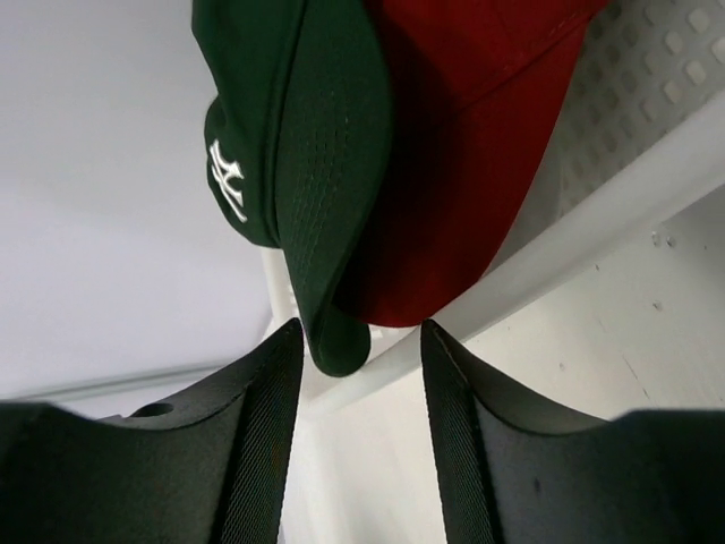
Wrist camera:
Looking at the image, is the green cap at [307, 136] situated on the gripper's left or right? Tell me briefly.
For alignment with the green cap at [307, 136], the direction of travel is left.
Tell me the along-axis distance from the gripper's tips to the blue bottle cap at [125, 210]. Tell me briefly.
This photo doesn't show any blue bottle cap.
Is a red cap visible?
yes
